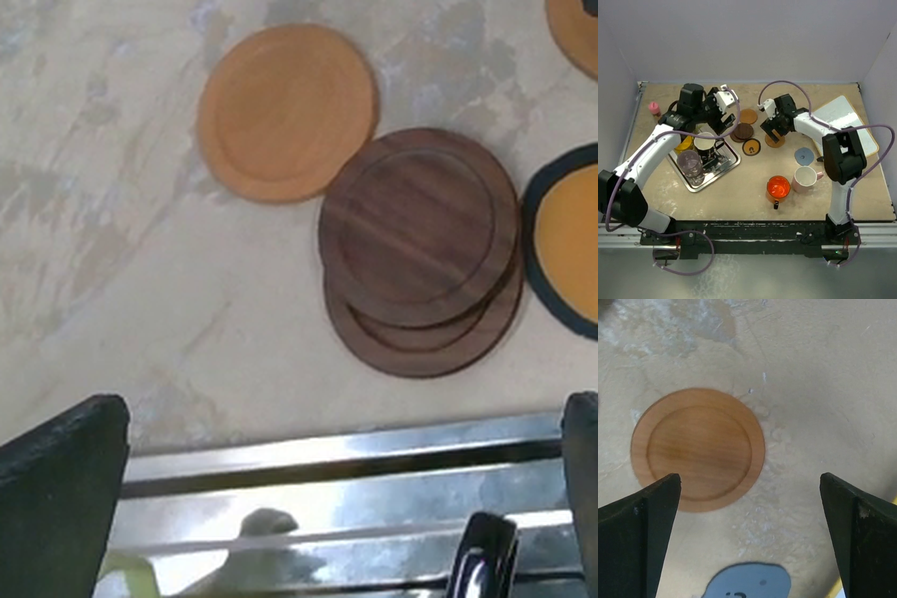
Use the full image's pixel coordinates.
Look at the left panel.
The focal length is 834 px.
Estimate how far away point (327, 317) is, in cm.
38.2
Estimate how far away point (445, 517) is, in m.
0.35
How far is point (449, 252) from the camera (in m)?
0.36
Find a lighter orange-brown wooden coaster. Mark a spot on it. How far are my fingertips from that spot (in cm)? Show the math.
Where the fingertips would meet: pixel (342, 414), depth: about 14.8 cm
Lighter orange-brown wooden coaster: pixel (287, 111), depth: about 39.8 cm
Ahead = object depth - fingertip depth = 39.8 - 14.8 = 25.0 cm
Right of the fingertips: about -4.0 cm
Down from the fingertips: about -10.2 cm
Total distance = sqrt(ahead^2 + right^2 + down^2) = sqrt(25.0^2 + (-4.0)^2 + (-10.2)^2) = 27.3 cm
